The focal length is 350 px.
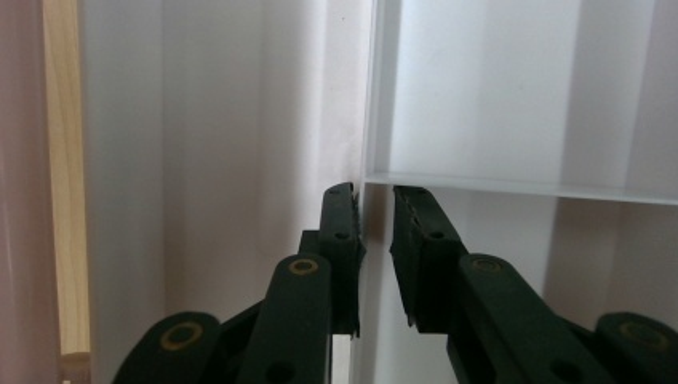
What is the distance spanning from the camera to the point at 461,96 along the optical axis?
0.124m

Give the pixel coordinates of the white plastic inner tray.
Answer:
(512,186)

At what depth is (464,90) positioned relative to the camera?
124mm

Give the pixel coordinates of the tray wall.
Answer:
(374, 96)
